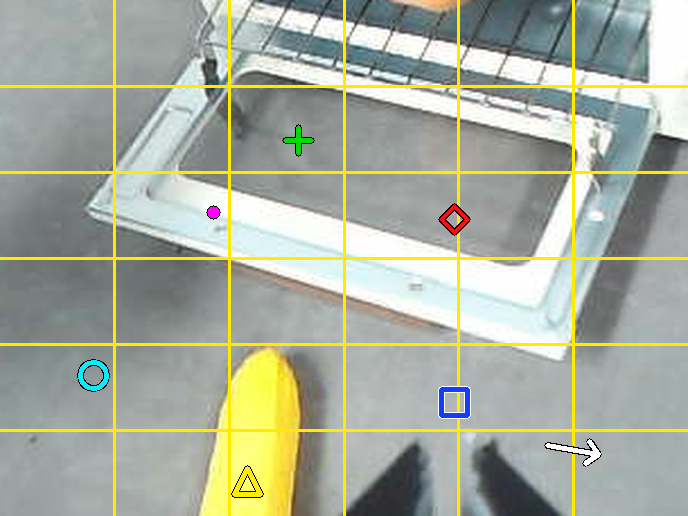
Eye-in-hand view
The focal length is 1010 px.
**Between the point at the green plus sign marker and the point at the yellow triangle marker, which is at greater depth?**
point at the green plus sign marker

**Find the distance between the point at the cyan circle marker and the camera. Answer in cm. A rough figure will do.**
61

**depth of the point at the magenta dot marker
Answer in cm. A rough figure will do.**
59

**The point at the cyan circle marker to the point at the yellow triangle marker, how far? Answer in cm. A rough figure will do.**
14

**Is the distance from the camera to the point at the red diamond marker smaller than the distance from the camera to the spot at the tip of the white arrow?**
No

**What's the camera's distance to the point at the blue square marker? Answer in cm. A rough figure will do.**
54

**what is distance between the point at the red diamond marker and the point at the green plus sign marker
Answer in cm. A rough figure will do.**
12

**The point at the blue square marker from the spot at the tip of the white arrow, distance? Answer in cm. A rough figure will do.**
8

